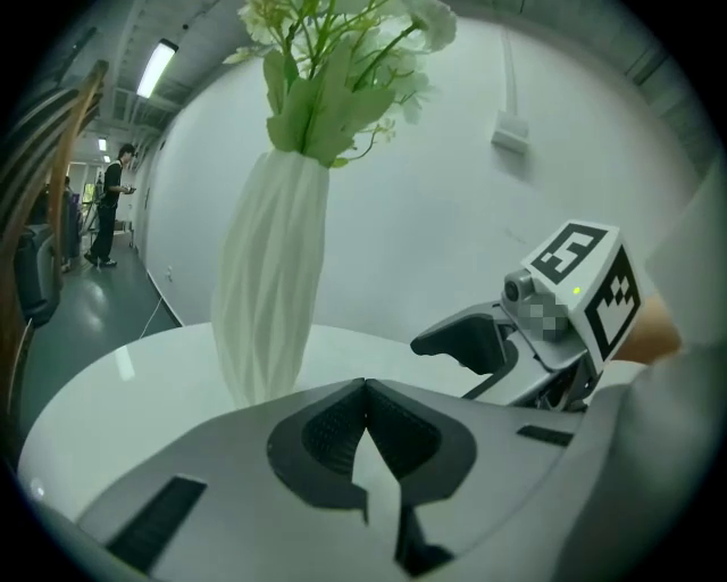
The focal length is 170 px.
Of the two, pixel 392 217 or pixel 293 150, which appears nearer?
pixel 293 150

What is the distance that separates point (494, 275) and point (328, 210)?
0.464 meters

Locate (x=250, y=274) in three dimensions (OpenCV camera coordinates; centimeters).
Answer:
(-5.9, -0.9, 8.0)

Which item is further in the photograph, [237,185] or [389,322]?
[237,185]

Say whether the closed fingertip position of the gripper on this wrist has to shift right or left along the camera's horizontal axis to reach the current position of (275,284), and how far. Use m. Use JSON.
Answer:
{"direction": "left", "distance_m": 0.056}

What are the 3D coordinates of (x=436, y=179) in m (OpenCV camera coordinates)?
(0.178, -0.277, 0.357)

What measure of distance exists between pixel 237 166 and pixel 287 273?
3.012 ft

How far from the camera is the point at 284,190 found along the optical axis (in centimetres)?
7.5

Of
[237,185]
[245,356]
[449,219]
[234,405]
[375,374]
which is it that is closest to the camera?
[245,356]

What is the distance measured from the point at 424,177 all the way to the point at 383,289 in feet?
0.988

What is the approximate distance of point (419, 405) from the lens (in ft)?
0.225

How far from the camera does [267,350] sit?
0.095 meters

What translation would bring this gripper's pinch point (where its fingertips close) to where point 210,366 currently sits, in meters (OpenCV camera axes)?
(-0.195, 0.038, 0.049)

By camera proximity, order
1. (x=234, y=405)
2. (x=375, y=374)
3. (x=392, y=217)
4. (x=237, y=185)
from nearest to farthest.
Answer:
(x=234, y=405)
(x=375, y=374)
(x=392, y=217)
(x=237, y=185)

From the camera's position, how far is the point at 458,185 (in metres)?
0.343

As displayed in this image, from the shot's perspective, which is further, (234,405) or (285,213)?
(234,405)

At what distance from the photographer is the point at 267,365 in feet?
0.319

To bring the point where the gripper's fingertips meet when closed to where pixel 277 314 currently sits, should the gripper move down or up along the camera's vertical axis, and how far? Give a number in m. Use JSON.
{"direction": "up", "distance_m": 0.041}

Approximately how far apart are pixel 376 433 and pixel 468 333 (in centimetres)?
13.4

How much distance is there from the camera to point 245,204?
74 mm

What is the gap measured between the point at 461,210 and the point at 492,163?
16.1 centimetres

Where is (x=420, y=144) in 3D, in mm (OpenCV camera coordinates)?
(148, -383, 352)

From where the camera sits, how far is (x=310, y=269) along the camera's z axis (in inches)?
3.99

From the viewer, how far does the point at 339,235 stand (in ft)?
1.496

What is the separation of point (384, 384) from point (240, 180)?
0.914 metres

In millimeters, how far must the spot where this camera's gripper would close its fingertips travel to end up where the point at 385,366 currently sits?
192

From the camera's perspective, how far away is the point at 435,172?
0.354 metres
